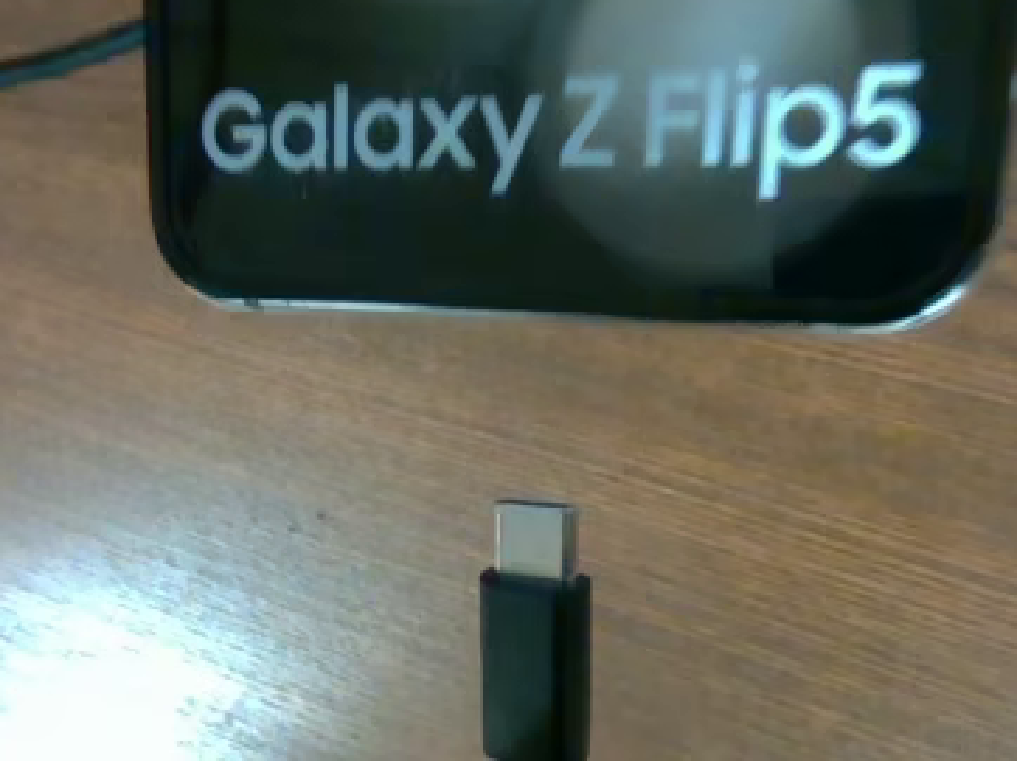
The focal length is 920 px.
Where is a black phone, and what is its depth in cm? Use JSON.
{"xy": [672, 147], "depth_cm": 6.6}
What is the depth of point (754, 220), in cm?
6.5
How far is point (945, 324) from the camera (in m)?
0.23
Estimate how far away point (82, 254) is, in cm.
32.8
